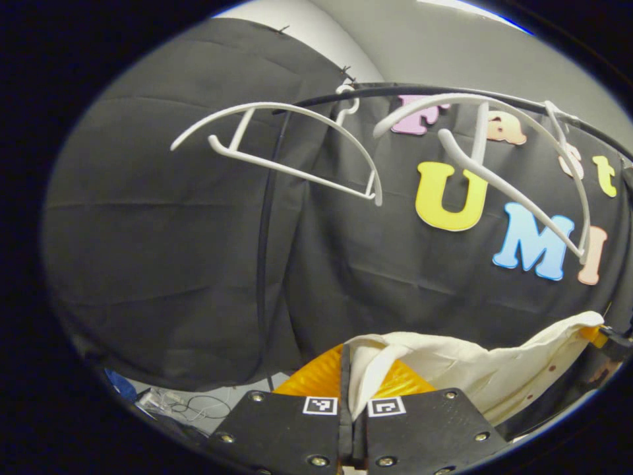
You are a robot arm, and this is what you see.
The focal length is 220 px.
Can you see whether the thin black curved rail at column 427, row 90 or the spot at column 506, row 237 is farther from the camera? Reply in plain English. Answer: The spot at column 506, row 237.
is the camera less than 100 cm away from the spot at column 424, row 263
(Y/N) Answer: Y
quick check: the spot at column 328, row 335 or the spot at column 233, row 211 closer to cam? Reply in plain English. Answer: Closer: the spot at column 233, row 211
Tell me the distance from the viewpoint to the spot at column 391, row 196. Reply in plain English. Answer: It's roughly 84.8 cm from the lens.
Depth reading at the spot at column 318, row 320? Reply in plain English. Answer: Around 100.2 cm.
Where along the depth axis is the spot at column 292, row 93, counting from the camera? Reply in plain English. Answer: 84.7 cm from the camera.
How far is the spot at column 318, row 320 away from the thin black curved rail at column 427, row 90? Reply in plain English. Answer: 109.1 cm
For the log: distance between the spot at column 424, row 263 and the spot at column 506, row 237? Reply in plain English. Answer: Just about 37.1 cm.
